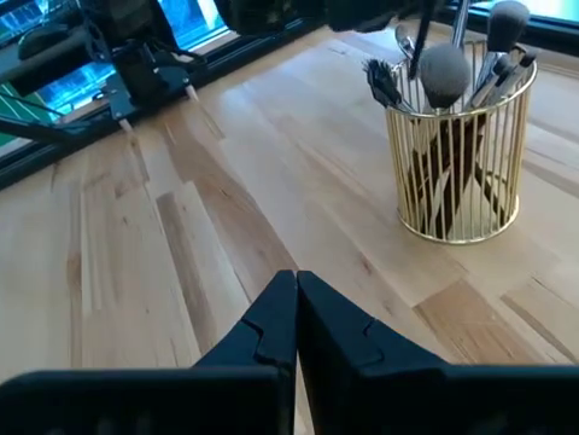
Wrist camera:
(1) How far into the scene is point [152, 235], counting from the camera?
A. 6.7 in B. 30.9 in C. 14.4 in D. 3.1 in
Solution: C. 14.4 in
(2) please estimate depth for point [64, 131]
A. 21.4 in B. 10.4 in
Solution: A. 21.4 in
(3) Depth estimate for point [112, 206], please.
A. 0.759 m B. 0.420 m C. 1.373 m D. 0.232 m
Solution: B. 0.420 m
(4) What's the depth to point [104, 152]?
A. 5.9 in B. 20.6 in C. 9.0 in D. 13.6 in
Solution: B. 20.6 in
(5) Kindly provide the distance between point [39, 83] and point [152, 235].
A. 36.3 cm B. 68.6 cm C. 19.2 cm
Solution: B. 68.6 cm
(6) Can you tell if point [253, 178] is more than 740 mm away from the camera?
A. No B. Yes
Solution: A. No
